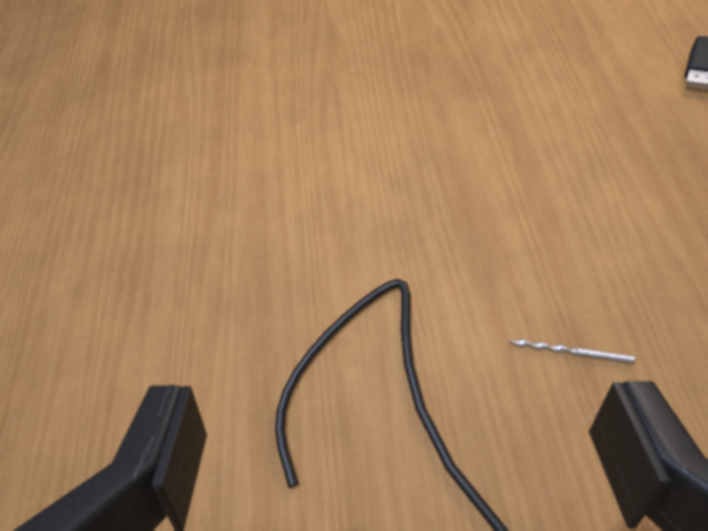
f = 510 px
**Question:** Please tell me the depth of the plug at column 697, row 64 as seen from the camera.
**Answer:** The camera is 28.9 cm from the plug at column 697, row 64.

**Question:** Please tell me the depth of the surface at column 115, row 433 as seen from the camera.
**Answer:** The camera is 26.1 cm from the surface at column 115, row 433.

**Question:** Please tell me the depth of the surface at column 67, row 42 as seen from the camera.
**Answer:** The camera is 44.1 cm from the surface at column 67, row 42.

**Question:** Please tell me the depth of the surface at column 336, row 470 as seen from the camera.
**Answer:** The camera is 23.1 cm from the surface at column 336, row 470.

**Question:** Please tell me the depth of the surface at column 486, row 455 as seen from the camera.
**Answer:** The camera is 22.2 cm from the surface at column 486, row 455.

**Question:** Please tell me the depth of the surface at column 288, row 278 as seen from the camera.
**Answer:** The camera is 28.5 cm from the surface at column 288, row 278.

